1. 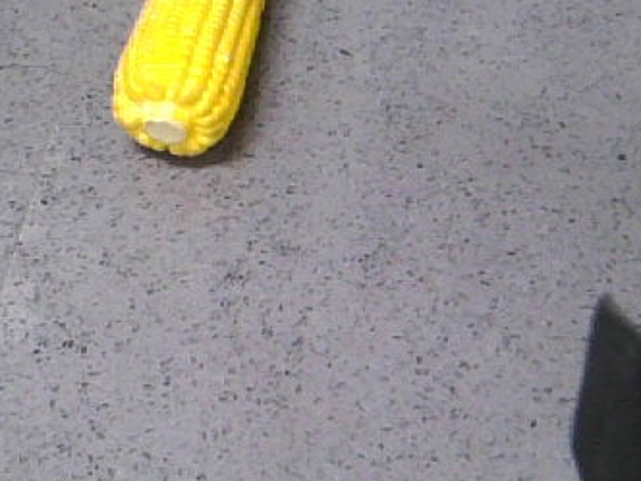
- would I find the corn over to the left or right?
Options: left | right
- left
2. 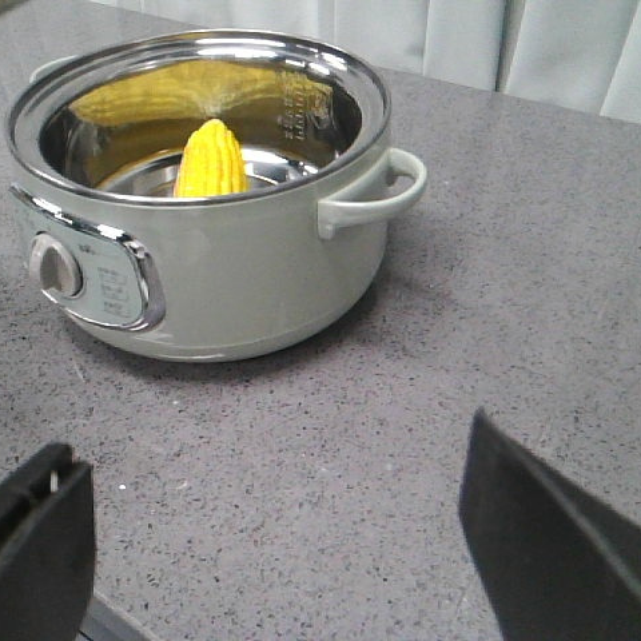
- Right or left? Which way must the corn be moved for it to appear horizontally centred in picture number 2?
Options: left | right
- right
